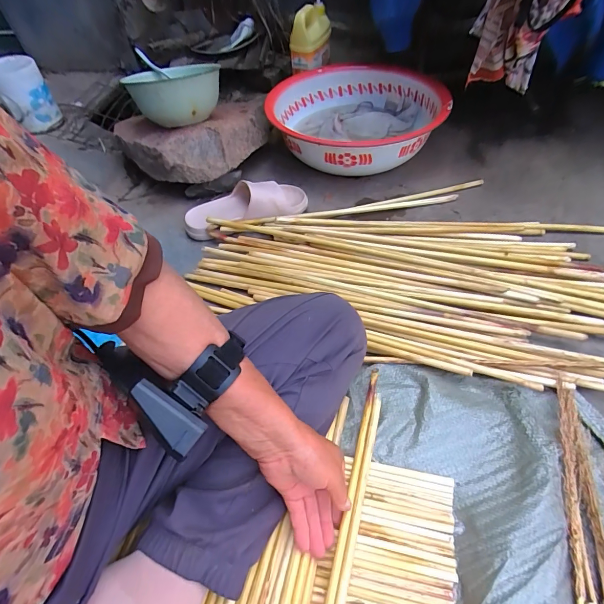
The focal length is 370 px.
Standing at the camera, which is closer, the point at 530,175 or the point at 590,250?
the point at 590,250

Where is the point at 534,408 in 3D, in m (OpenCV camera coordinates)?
(0.299, 0.137, 0.470)

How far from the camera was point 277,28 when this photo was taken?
3.714 feet

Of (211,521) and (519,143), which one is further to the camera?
(519,143)

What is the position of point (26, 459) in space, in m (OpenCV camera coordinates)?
(-0.152, 0.087, 0.202)

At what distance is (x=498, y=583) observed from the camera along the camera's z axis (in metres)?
0.35

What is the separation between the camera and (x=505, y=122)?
100.1 centimetres

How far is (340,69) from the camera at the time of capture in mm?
923

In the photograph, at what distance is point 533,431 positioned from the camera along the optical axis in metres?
0.43

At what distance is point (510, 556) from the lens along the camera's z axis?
357 mm

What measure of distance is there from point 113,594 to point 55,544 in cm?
11.8

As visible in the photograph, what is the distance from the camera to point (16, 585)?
0.21 m

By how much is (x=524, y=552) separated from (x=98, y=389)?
16.81 inches

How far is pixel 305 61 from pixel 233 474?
973 millimetres

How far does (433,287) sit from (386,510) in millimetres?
331

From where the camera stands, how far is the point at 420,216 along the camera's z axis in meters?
0.74

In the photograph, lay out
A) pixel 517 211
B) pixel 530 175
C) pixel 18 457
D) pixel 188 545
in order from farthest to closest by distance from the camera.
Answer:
pixel 530 175
pixel 517 211
pixel 188 545
pixel 18 457

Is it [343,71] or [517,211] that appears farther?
[343,71]

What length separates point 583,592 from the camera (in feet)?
1.14

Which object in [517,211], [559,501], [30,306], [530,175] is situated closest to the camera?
[30,306]

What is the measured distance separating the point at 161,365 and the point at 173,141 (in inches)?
23.13

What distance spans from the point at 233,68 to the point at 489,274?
950 mm

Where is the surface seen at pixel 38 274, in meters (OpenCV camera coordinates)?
(-0.160, -0.017, 0.221)
